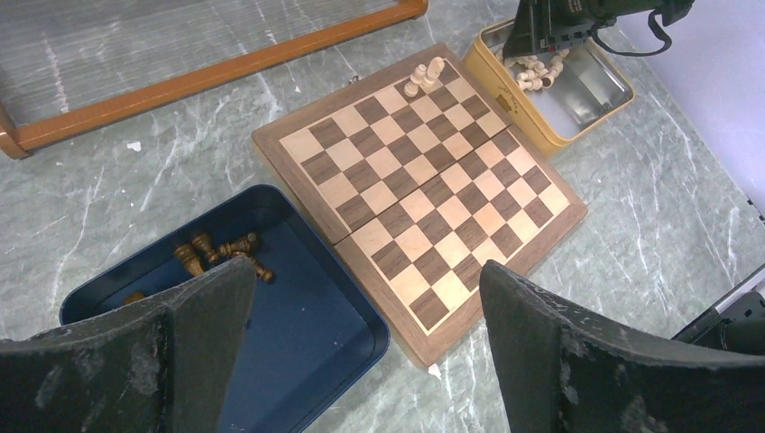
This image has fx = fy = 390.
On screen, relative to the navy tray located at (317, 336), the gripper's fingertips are higher.
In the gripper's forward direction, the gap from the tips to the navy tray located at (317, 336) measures 6.2 centimetres.
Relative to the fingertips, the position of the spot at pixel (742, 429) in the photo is lower.
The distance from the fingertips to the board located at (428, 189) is 28.6 centimetres.
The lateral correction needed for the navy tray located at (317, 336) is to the left.
